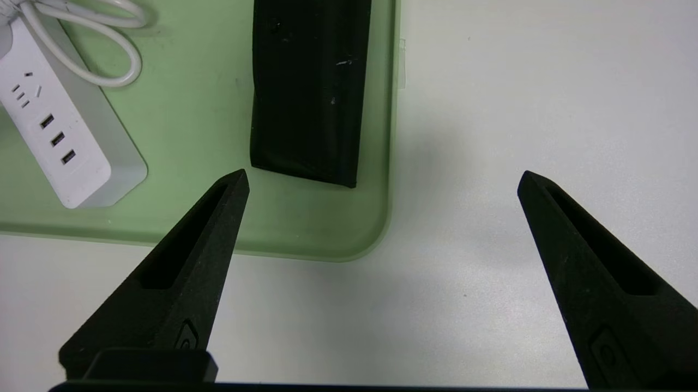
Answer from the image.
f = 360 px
Question: Estimate the true distance between point [680, 255] and the black case at [307, 87].
Options: 23.0 centimeters | 45.5 centimeters | 11.6 centimeters
Answer: 23.0 centimeters

Question: In this picture, how far from the camera is point [441, 150]?
Options: 13.5 centimeters | 8.3 centimeters | 21.9 centimeters | 5.1 centimeters
Answer: 21.9 centimeters

Question: Camera-wise, the black case at [307, 87] or point [70, 24], which is closer?
Options: point [70, 24] | the black case at [307, 87]
Answer: the black case at [307, 87]

Question: Which lies at the greater depth: point [346, 81] or point [53, 259]?
Options: point [346, 81] | point [53, 259]
Answer: point [53, 259]

Question: Is point [42, 124] less than 50 centimeters away from where the picture was taken?
Options: No | Yes
Answer: Yes

